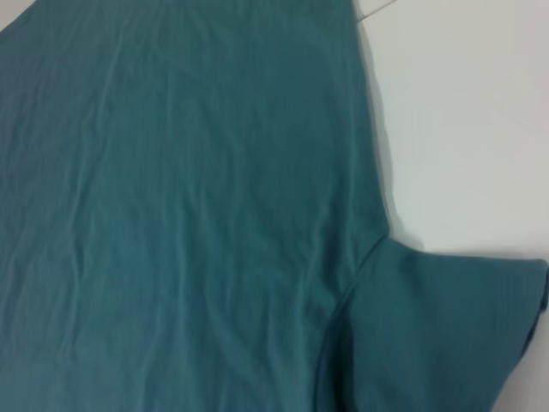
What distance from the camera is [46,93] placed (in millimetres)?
530

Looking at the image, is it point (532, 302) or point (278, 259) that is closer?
point (532, 302)

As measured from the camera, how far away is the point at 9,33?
0.649 meters

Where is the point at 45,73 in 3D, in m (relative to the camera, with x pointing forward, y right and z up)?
(0.551, -0.246, 0.141)

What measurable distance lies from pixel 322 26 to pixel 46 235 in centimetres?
27.7

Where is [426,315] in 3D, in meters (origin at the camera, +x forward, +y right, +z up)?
(0.240, 0.068, -0.049)

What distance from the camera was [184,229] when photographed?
1.140 ft

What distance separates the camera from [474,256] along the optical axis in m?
0.243

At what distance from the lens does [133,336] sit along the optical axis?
337 mm

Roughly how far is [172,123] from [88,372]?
18.7 centimetres

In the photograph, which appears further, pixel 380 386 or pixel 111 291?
pixel 111 291

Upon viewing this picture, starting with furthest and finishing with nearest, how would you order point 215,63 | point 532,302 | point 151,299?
point 215,63, point 151,299, point 532,302

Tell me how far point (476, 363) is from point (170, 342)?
17.9 cm

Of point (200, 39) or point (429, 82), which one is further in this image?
point (200, 39)

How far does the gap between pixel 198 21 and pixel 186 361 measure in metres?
0.275

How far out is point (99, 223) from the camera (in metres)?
0.401

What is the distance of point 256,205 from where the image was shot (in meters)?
0.322

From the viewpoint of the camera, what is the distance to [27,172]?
491 mm

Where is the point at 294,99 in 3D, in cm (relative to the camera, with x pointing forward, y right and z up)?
(34.0, 1.0, 7.1)

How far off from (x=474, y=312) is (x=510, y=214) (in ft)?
0.160

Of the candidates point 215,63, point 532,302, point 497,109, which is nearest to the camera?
point 532,302

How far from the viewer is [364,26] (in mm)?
333

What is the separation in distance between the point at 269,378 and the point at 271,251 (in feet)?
0.229
